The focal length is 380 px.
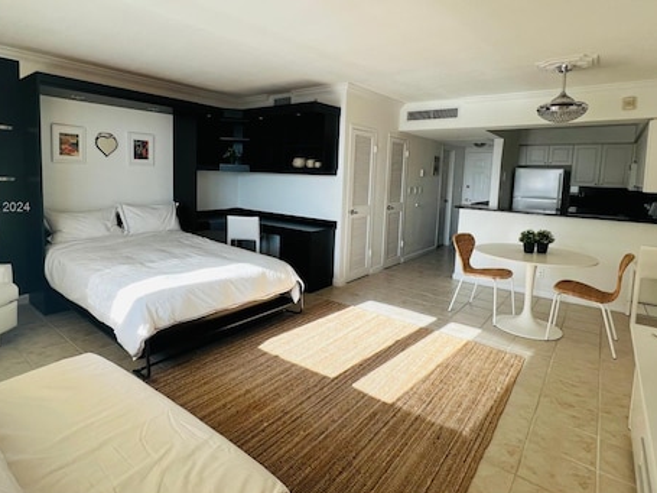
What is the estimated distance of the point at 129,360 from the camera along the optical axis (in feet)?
9.35

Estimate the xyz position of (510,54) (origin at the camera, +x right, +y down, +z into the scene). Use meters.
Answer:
(1.52, -1.63, 3.12)

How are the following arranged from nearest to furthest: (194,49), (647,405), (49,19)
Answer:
(647,405), (49,19), (194,49)

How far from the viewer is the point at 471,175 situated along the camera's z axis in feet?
25.8

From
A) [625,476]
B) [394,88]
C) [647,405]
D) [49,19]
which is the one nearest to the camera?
[647,405]

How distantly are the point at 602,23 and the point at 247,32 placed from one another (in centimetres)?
247

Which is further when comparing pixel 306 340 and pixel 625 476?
pixel 306 340

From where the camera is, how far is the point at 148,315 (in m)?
2.49

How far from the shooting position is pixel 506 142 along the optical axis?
19.9 feet

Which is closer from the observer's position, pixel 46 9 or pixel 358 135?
pixel 46 9

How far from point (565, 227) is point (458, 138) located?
2328 mm

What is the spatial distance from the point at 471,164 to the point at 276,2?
6512mm

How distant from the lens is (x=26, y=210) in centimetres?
353

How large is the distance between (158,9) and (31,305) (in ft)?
10.6

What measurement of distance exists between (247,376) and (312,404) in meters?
0.54

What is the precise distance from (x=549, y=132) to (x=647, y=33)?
4.33 m

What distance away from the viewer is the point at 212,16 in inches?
96.5

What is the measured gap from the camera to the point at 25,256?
3.59m

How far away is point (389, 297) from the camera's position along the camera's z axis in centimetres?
457

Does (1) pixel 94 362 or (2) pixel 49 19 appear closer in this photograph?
(1) pixel 94 362

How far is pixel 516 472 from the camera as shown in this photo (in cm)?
207

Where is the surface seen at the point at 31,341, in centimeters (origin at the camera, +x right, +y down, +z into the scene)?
(-244, 76, 304)

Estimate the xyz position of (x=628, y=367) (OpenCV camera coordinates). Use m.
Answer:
(2.31, 0.91, 3.18)
